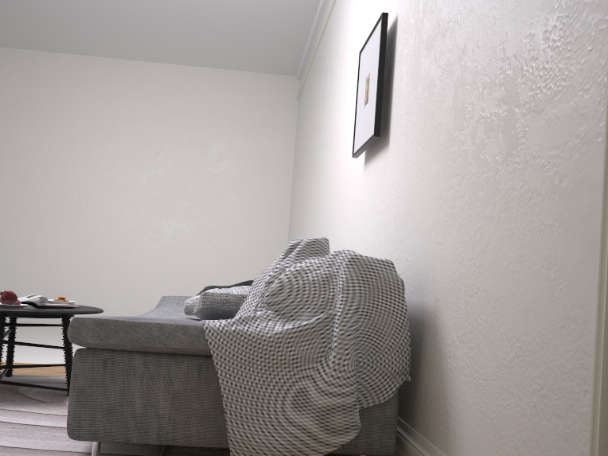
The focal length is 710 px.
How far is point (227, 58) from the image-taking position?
822 centimetres

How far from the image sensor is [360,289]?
2320 mm

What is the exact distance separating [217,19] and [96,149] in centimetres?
241

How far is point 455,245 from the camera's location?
6.99 ft

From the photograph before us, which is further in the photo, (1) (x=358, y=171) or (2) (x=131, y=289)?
(2) (x=131, y=289)

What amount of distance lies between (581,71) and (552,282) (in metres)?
0.43

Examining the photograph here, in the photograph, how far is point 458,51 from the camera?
227 centimetres

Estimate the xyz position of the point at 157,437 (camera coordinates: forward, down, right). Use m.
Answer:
(2.23, 0.67, -0.47)

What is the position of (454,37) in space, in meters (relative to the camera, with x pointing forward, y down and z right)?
(2.34, -0.62, 0.49)

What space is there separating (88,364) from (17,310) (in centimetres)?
115

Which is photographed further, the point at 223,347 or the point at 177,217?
the point at 177,217

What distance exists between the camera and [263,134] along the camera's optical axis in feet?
28.3

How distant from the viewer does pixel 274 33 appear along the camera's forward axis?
24.0ft

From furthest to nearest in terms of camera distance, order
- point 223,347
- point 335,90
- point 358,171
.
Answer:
point 335,90 → point 358,171 → point 223,347

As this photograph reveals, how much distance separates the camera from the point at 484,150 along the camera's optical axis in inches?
76.9

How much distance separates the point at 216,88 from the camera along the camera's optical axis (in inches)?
339

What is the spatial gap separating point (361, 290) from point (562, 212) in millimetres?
958

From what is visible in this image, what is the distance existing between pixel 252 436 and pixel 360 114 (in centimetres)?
198

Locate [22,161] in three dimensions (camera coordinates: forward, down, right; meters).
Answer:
(8.32, -0.79, -3.32)

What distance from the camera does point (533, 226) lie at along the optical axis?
159cm

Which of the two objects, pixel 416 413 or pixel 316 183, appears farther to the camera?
pixel 316 183

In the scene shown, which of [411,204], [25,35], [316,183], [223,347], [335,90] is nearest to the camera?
[223,347]

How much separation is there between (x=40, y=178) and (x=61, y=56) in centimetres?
149
